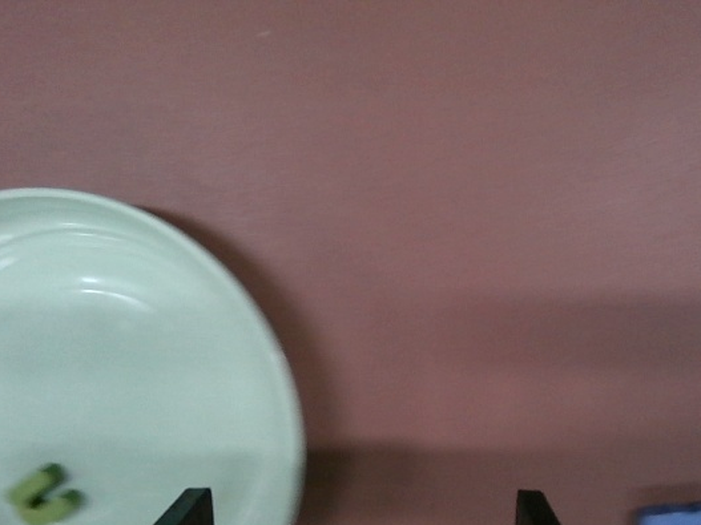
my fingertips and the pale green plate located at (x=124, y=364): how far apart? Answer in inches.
Approximately 5.2 inches
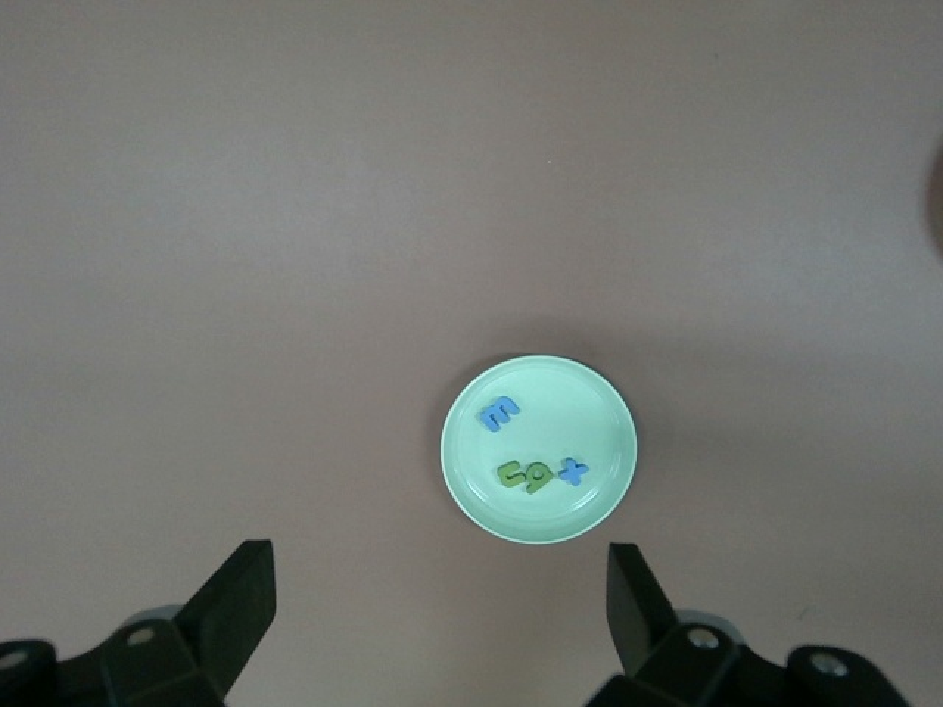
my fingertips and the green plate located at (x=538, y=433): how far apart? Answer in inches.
Approximately 17.5 inches
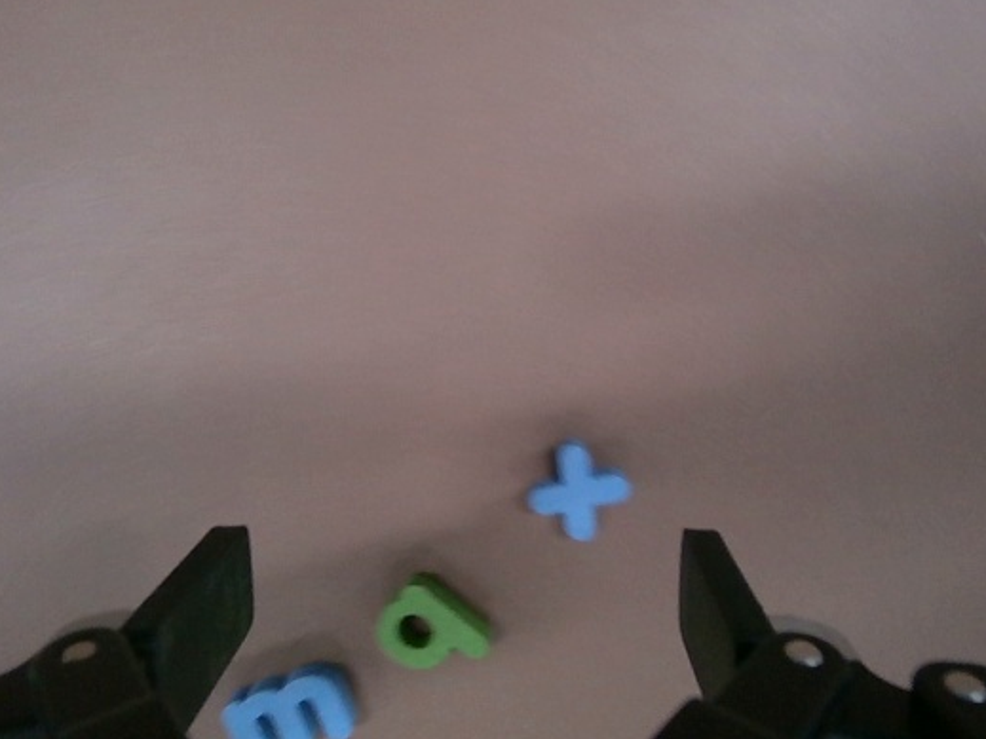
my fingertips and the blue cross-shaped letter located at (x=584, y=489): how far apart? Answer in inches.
Approximately 2.6 inches
